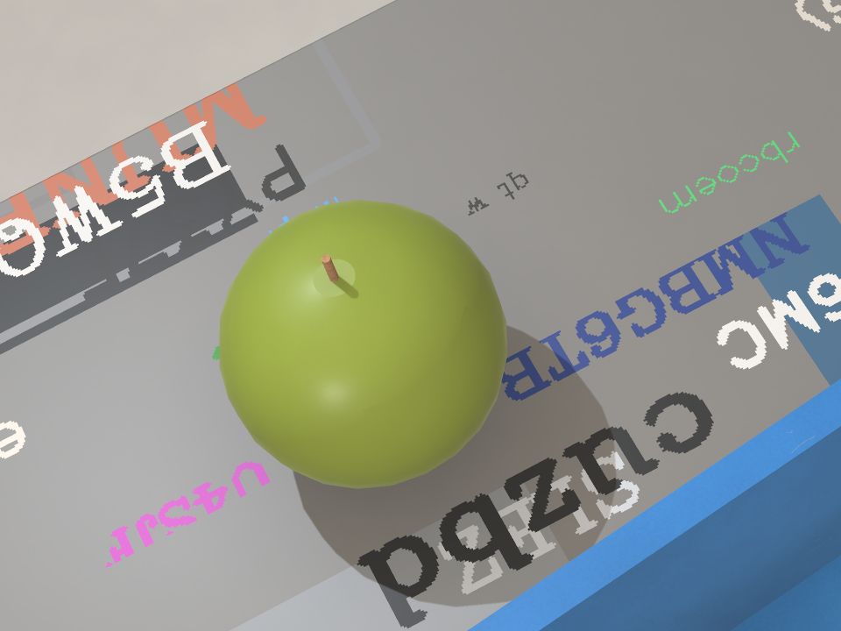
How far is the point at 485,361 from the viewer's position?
2.229ft

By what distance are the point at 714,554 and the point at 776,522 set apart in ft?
0.06

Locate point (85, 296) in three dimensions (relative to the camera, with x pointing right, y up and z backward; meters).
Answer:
(-0.102, 0.006, -0.770)

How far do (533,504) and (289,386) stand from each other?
84mm

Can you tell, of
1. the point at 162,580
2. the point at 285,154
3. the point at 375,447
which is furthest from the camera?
the point at 285,154

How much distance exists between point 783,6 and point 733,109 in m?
0.04

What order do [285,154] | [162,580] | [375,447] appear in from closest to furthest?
[375,447], [162,580], [285,154]

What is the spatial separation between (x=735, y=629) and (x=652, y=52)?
19.2cm

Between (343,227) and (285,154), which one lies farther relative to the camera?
(285,154)

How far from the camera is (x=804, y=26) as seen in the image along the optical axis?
0.77 meters

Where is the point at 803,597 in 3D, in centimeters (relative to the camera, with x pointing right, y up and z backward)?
(10.2, -7.5, -67.6)

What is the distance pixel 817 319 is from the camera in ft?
2.36

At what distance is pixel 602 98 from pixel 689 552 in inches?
7.55

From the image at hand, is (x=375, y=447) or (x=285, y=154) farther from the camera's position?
(x=285, y=154)

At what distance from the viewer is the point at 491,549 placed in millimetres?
703

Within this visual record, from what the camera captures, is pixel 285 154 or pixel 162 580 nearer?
pixel 162 580

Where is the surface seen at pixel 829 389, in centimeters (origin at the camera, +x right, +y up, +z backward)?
(10.0, -1.8, -62.4)

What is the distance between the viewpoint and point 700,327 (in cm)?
72.5

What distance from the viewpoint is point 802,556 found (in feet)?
2.18

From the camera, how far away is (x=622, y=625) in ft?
2.08

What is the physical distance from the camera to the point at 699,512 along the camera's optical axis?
61.5 centimetres

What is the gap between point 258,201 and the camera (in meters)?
0.78

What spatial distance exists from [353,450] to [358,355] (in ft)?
0.09
